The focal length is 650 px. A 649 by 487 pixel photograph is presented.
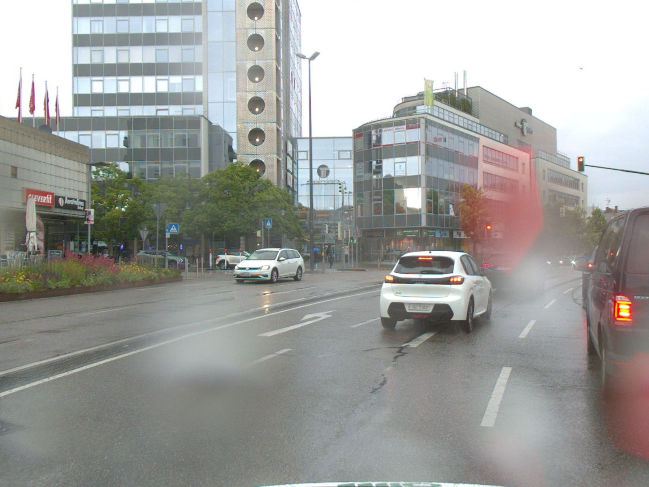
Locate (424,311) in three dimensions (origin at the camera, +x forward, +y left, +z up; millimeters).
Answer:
(11485, -1764, -1134)

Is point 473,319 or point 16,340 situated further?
point 473,319

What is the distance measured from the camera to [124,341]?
35.3 ft

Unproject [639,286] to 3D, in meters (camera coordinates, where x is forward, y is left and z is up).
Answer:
(6.01, -2.94, -0.38)

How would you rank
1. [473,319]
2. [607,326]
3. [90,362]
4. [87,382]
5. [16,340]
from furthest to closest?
[473,319] → [16,340] → [90,362] → [87,382] → [607,326]

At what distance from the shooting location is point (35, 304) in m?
17.7

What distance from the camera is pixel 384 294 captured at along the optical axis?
11876mm

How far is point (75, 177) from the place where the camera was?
43.2 m

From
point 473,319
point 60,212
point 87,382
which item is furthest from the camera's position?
point 60,212

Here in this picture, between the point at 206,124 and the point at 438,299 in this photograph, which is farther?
the point at 206,124

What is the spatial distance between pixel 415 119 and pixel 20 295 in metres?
61.8

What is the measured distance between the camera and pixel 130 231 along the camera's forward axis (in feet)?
237

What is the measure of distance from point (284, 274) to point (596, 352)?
913 inches

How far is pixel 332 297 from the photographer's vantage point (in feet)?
65.1

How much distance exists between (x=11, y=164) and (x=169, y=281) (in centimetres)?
1438

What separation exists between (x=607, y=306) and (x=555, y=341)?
483 centimetres

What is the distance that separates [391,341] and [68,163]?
36.5 meters

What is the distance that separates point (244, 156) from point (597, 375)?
72839 mm

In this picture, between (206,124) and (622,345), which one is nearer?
(622,345)

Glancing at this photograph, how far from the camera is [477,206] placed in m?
77.8

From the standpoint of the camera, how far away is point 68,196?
42188mm

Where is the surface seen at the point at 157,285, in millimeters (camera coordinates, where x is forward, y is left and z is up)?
(25927, 6528, -1551)

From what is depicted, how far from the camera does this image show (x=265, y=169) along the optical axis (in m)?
79.3
